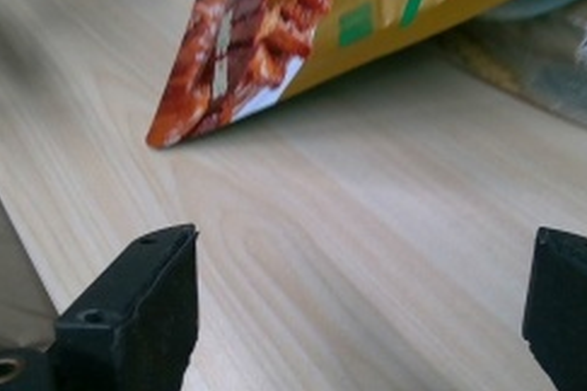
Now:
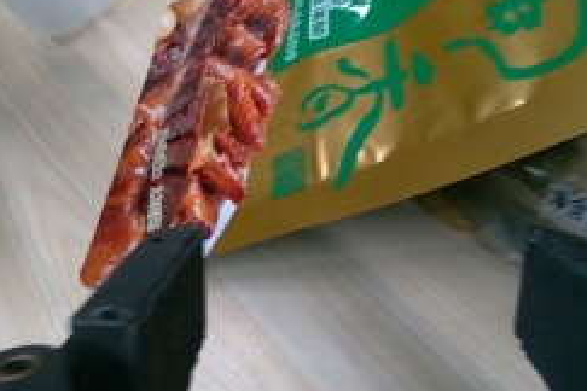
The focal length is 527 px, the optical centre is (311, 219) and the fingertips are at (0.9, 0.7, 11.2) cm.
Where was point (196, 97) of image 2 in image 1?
out of view
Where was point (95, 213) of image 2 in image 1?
[157, 92]
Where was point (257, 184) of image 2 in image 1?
[323, 39]
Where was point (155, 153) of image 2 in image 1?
[218, 35]
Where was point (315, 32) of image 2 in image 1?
out of view
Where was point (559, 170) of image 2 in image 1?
out of view
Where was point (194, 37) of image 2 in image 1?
out of view
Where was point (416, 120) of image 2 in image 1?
out of view
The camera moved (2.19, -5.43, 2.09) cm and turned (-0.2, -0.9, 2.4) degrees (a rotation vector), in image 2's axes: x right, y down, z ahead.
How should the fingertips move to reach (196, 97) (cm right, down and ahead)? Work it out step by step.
Same point in image 1: out of view, so can't triangulate
Depth ~ 20.1 cm
Right of the camera = (x - centre x) * depth / focal length = (196 - 311) * 20.1 / 527 = -4.4 cm
Down from the camera = (y - centre y) * depth / focal length = (97 - 219) * 20.1 / 527 = -4.7 cm
Offset = (right, down, depth) - fingertips = (-4.4, -4.7, 20.1) - (0.9, 0.7, 11.2) = (-5.3, -5.4, 8.9) cm
Between the fingers? no
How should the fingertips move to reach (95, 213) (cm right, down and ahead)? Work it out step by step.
Same point in image 1: (157, 92)
Lens distortion: small
Without the rotation = (157, 92) rotated by (0.2, 0.9, -2.4) degrees = (161, 97)
Shift in y = 97 - 213 = -116 px
Pixels from centre = 97 - 219 = -122 px
Depth = (focal length * move down - pixels from centre * move ahead) / shift = (527 * (-5.43) - (-122) * 2.09) / (-116) = (-2861.61 - (-254.98)) / (-116) = -2606.63 / (-116) = 22.5 cm
Right of the camera = (x - centre x) * depth / focal length = (95 - 311) * 22.5 / 527 = -9.2 cm
Down from the camera = (y - centre y) * depth / focal length = (213 - 219) * 22.5 / 527 = -0.3 cm
Offset = (right, down, depth) - fingertips = (-9.2, -0.3, 22.5) - (0.9, 0.7, 11.2) = (-10.1, -1.0, 11.3) cm
Between the fingers? no
